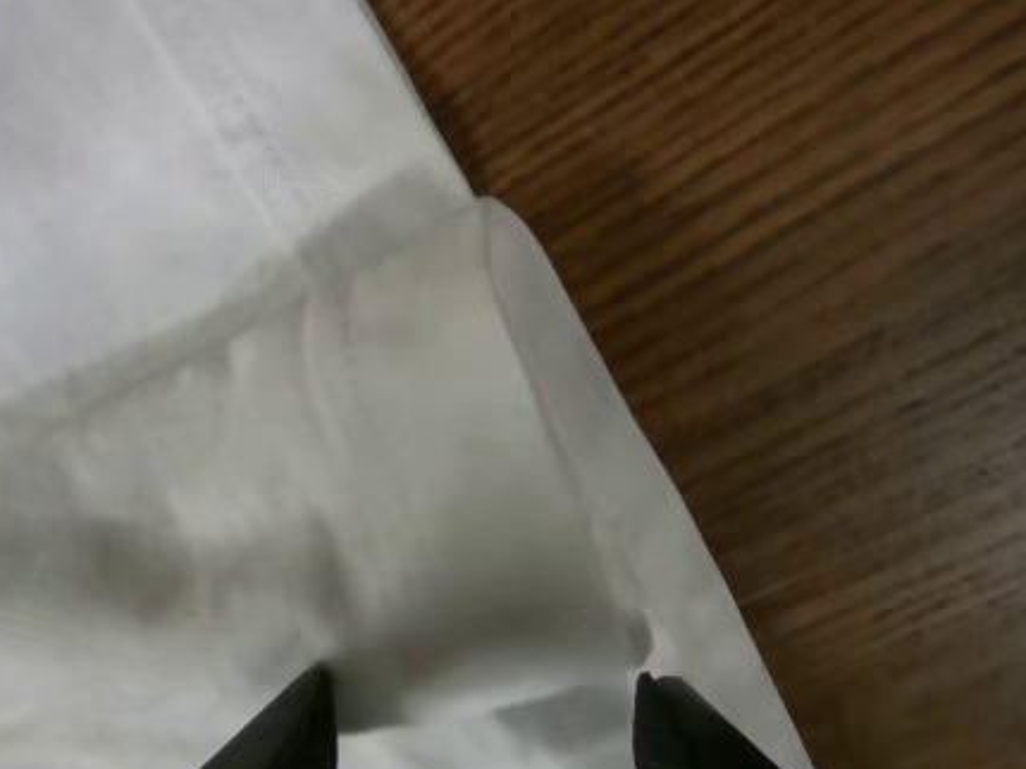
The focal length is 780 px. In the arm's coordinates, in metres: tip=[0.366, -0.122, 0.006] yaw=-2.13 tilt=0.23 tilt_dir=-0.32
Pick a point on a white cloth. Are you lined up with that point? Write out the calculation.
White cloth: at (194, 431)
Spot straight below the gripper: (508, 650)
Gap right in the picture ≈ -0.044 m
Gap up in the picture ≈ 0.030 m
Picture right, in the arm's axes = (cos(yaw), sin(yaw)) = (cos(-2.13), sin(-2.13)) = (-0.531, -0.848)
Picture up, in the arm's axes = (-sin(yaw), cos(yaw)) = (0.848, -0.531)
Move = gap right × picture right + gap up × picture up = -0.044 × (-0.531, -0.848) + 0.030 × (0.848, -0.531) = (0.049, 0.021) m
Target = tip + move = (0.366, -0.122) + (0.049, 0.021) = (0.415, -0.101) m
Distance to move = √(0.049² + 0.021²) = 0.053 m
Lined up (within 0.02 m)? 0.053 ≥ 0.02, so no
